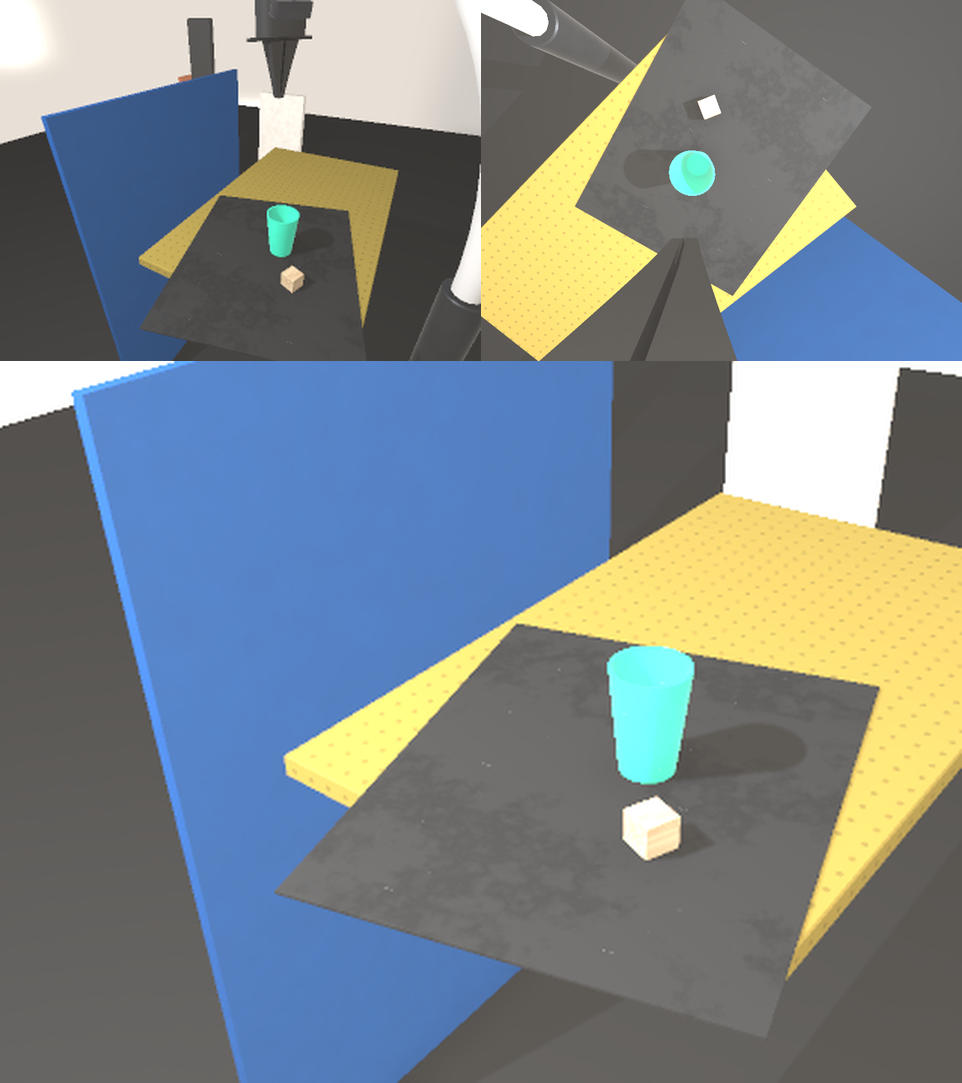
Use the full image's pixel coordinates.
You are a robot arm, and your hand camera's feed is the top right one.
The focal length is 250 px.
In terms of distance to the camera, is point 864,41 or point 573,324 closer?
point 573,324

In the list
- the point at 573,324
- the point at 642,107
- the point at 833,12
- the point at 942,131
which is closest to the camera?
the point at 642,107

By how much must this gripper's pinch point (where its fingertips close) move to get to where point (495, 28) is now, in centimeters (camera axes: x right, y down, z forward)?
(-116.2, -83.5, 115.5)

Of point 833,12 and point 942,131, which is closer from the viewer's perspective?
point 833,12

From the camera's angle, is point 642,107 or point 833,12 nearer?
point 642,107

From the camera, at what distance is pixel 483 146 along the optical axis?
142.8 cm

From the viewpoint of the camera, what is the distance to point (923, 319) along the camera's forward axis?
0.48m

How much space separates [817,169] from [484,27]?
180.9 cm

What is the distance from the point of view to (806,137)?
0.52m

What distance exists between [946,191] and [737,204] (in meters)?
1.59

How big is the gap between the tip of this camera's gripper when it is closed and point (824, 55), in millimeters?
1484

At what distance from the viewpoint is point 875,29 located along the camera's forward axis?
50.84 inches

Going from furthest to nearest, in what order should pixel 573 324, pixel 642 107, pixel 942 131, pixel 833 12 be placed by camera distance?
pixel 942 131
pixel 833 12
pixel 573 324
pixel 642 107

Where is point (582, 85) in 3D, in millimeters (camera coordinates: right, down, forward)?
(-757, -520, 1356)

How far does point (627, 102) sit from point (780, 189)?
0.37 metres

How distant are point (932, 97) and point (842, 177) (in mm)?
631

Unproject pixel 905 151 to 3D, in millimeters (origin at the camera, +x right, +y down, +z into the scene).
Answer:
(1059, -167, 1423)

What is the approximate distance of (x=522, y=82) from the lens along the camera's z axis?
1.35 metres

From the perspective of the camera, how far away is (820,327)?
2.056 ft

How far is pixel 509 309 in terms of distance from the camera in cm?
61.0

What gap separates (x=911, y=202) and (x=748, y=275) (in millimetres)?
1403

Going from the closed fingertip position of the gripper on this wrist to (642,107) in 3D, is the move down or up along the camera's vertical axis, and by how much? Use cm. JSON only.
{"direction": "up", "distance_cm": 18.8}

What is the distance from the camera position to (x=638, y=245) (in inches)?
22.56

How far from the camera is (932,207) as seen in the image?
4.898ft

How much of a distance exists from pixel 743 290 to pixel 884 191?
1283mm

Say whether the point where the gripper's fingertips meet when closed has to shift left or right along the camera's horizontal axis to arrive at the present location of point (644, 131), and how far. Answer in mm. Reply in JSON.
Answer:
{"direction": "left", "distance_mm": 140}

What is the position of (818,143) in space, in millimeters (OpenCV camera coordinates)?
(204, -76, 520)
